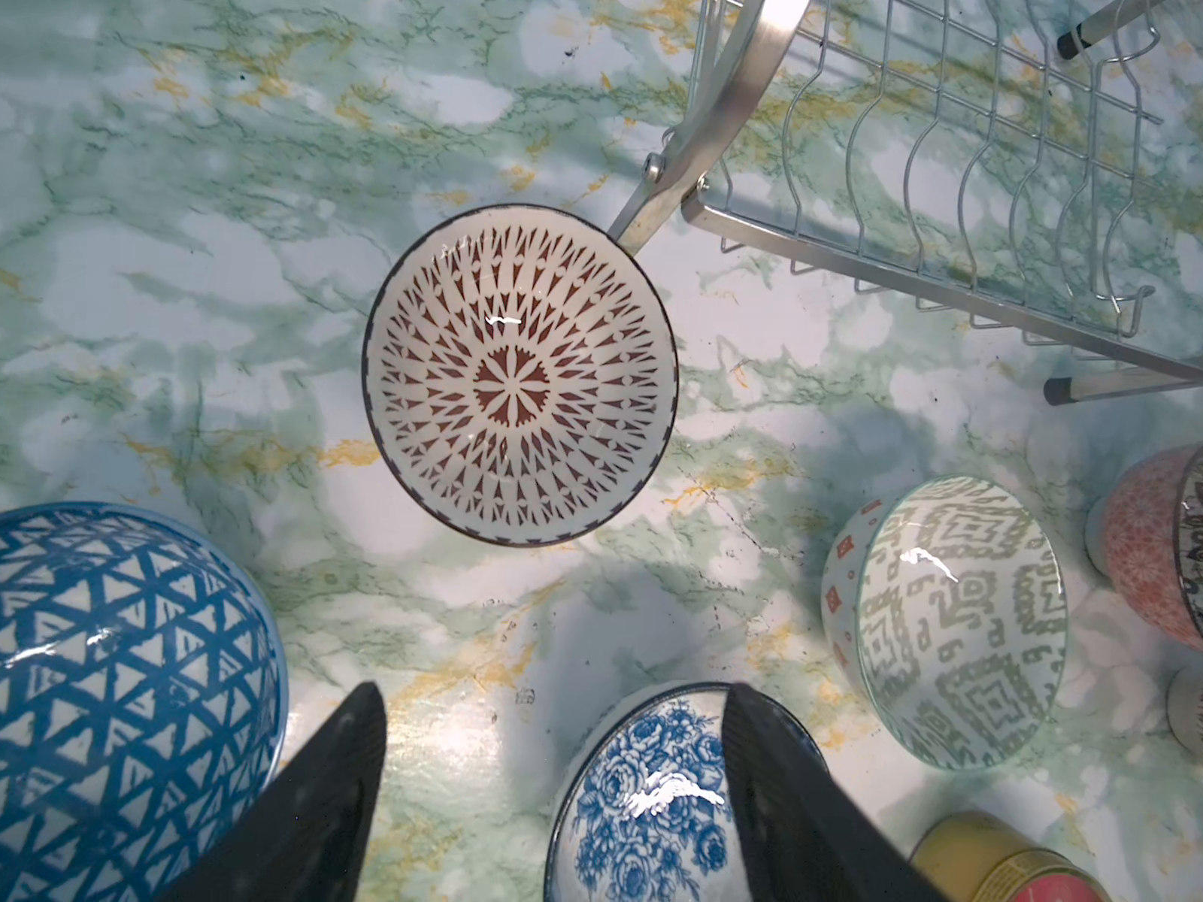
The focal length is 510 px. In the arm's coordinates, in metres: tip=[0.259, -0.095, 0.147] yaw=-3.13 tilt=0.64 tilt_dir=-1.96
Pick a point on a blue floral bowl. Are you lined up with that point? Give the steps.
Blue floral bowl: at (643, 837)
Where the gripper would land if lowered straight down: (459, 580)
Gap right in the image ≈ 0.082 m
Gap up in the image ≈ -0.108 m
Image right, in the arm's axes = (cos(yaw), sin(yaw)) = (cos(-3.13), sin(-3.13)) = (-1.000, -0.012)
Image up, in the arm's axes = (-sin(yaw), cos(yaw)) = (0.012, -1.000)
Move = gap right × image right + gap up × image up = 0.082 × (-1.000, -0.012) + (-0.108) × (0.012, -1.000) = (-0.083, 0.107) m
Goal = tip + move = (0.259, -0.095) + (-0.083, 0.107) = (0.176, 0.012) m
Length of the move = √((-0.083)² + 0.107²) = 0.135 m
Lined up (within 0.02 m)? 0.135 ≥ 0.02, so no
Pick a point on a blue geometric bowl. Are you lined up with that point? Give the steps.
Blue geometric bowl: at (41, 703)
Where the gripper would land if lowered straight down: (459, 580)
Gap right in the image ≈ -0.144 m
Gap up in the image ≈ -0.030 m
Image right, in the arm's axes = (cos(yaw), sin(yaw)) = (cos(-3.13), sin(-3.13)) = (-1.000, -0.012)
Image up, in the arm's axes = (-sin(yaw), cos(yaw)) = (0.012, -1.000)
Move = gap right × image right + gap up × image up = -0.144 × (-1.000, -0.012) + (-0.030) × (0.012, -1.000) = (0.144, 0.032) m
Goal = tip + move = (0.259, -0.095) + (0.144, 0.032) = (0.403, -0.063) m
Length of the move = √(0.144² + 0.032²) = 0.148 m
Lined up (within 0.02 m)? 0.148 ≥ 0.02, so no
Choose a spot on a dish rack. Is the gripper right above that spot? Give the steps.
Dish rack: at (949, 73)
Where the gripper would land if lowered straight down: (459, 580)
Gap right in the image ≈ 0.306 m
Gap up in the image ≈ 0.284 m
Image right, in the arm's axes = (cos(yaw), sin(yaw)) = (cos(-3.13), sin(-3.13)) = (-1.000, -0.012)
Image up, in the arm's axes = (-sin(yaw), cos(yaw)) = (0.012, -1.000)
Move = gap right × image right + gap up × image up = 0.306 × (-1.000, -0.012) + 0.284 × (0.012, -1.000) = (-0.303, -0.288) m
Goal = tip + move = (0.259, -0.095) + (-0.303, -0.288) = (-0.044, -0.383) m
Length of the move = √((-0.303)² + (-0.288)²) = 0.418 m
Lined up (within 0.02 m)? 0.418 ≥ 0.02, so no
